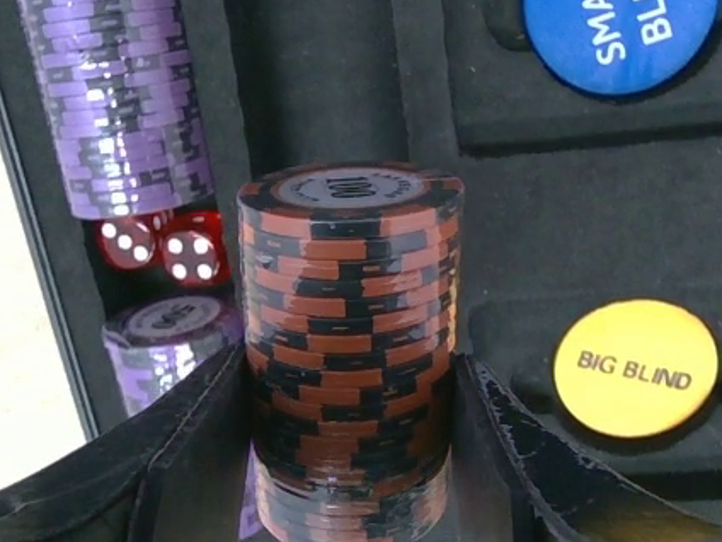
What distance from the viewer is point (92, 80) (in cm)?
17.1

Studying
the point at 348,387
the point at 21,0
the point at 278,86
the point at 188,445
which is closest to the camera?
the point at 188,445

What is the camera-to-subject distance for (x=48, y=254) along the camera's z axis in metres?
0.209

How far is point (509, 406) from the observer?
0.355 feet

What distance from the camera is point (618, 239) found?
185mm

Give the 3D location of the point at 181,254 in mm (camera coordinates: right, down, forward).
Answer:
(-50, -5, 207)

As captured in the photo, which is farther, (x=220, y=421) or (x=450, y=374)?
(x=450, y=374)

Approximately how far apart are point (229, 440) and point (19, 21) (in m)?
0.131

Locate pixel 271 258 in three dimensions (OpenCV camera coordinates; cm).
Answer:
(-1.4, -0.2, 11.9)

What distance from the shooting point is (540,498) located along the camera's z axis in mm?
75

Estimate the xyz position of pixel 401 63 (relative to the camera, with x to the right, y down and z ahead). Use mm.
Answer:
(10, -50, 176)

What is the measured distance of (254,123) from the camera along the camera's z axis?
19.2cm

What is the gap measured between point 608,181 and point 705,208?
0.025m

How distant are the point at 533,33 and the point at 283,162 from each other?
0.075 meters

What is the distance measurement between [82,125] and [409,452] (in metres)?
0.109

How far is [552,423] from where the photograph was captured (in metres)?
0.221

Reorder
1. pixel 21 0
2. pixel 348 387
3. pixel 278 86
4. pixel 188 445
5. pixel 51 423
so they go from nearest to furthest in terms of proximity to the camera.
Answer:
pixel 188 445 → pixel 348 387 → pixel 21 0 → pixel 278 86 → pixel 51 423

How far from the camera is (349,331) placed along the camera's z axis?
0.119 m

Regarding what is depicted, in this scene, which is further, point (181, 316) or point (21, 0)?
point (181, 316)

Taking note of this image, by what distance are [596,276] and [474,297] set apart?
0.032 m

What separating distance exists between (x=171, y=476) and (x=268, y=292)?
0.139 feet

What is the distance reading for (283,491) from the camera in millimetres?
136

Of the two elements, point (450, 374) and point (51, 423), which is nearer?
point (450, 374)
